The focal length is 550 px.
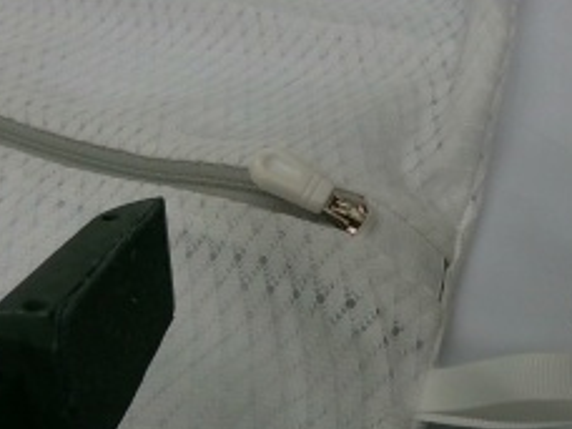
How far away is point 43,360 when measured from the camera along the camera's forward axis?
65 millimetres

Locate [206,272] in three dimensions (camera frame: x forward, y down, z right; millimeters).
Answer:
(140, 14, -19)

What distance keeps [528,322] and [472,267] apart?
0.019 m

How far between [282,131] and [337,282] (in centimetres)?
5.4

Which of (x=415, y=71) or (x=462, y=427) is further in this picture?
(x=415, y=71)

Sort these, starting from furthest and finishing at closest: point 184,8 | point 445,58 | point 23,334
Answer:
1. point 184,8
2. point 445,58
3. point 23,334

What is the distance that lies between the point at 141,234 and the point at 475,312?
0.084 metres

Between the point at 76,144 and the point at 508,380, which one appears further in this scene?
the point at 76,144

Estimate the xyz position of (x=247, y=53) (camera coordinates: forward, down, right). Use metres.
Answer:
(0.185, -0.055, -0.013)

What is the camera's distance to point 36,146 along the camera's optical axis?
0.171 metres

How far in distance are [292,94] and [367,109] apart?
0.97 inches

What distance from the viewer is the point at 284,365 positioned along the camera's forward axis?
0.128m

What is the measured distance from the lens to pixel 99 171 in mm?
164

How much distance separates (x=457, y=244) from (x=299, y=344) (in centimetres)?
4.9

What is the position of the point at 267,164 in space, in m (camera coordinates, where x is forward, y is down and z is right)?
(0.142, -0.013, -0.005)

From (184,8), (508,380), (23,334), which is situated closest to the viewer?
(23,334)

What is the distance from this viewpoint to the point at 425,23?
0.607 feet

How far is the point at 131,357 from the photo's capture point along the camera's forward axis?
0.272 ft

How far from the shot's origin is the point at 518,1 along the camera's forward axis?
7.40 inches

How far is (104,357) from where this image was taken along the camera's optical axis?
2.93 inches

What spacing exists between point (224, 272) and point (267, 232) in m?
0.015

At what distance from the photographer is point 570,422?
4.12 inches

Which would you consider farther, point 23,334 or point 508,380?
point 508,380
